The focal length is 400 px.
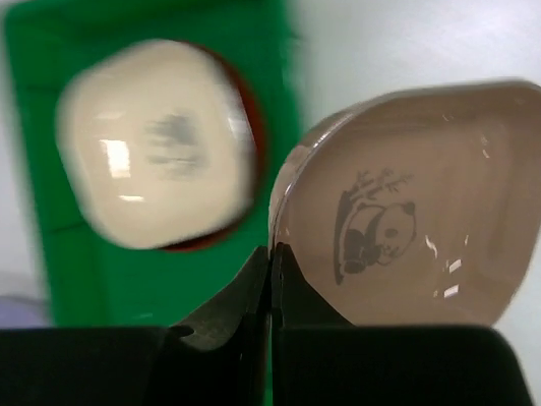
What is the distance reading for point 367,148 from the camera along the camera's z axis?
0.164 meters

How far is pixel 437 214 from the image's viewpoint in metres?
0.187

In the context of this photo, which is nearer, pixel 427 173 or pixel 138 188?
pixel 427 173

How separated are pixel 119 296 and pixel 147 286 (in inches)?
1.35

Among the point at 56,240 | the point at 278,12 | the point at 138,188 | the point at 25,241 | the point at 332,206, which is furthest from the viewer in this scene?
the point at 25,241

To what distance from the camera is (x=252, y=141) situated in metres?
0.288

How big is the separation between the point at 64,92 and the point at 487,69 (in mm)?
354

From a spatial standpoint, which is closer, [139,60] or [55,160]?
[139,60]

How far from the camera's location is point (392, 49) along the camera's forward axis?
28.4 centimetres

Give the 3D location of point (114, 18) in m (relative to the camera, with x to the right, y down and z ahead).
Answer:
(-0.131, -0.155, 0.341)

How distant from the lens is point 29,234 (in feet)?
1.369

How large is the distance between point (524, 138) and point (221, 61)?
0.208 metres

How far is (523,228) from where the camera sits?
20.1cm

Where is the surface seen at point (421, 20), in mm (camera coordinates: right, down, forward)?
(106, -128, 276)

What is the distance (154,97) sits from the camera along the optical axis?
309 mm

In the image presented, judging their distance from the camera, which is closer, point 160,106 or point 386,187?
point 386,187

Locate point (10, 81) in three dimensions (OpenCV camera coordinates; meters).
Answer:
(-0.213, -0.099, 0.336)

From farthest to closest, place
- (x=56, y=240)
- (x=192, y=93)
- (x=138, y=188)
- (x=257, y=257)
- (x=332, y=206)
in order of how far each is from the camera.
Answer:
(x=56, y=240), (x=138, y=188), (x=192, y=93), (x=332, y=206), (x=257, y=257)

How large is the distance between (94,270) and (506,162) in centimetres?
35.5

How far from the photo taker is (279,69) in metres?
0.260

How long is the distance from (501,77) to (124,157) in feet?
0.924

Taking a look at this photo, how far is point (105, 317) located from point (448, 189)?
1.114ft

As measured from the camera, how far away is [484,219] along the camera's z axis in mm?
197
